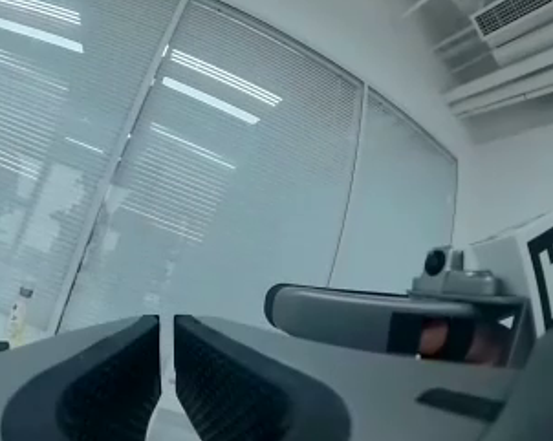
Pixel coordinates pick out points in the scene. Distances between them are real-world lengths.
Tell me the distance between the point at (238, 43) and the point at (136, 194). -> Around 0.880 meters.
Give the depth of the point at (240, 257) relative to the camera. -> Its depth is about 1.155 meters.
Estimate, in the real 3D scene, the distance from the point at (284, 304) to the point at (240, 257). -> About 1.024 meters, straight-line.
